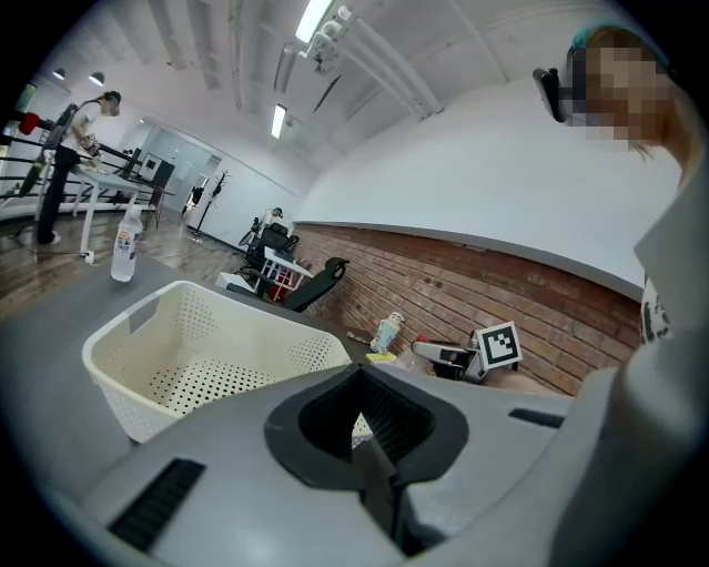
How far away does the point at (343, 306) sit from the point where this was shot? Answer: around 133.1cm
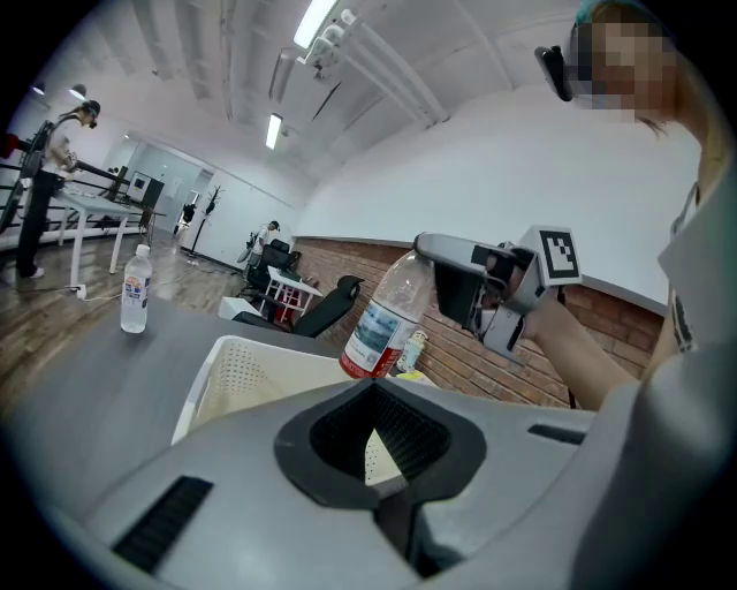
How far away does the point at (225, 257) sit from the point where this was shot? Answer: around 366.9cm
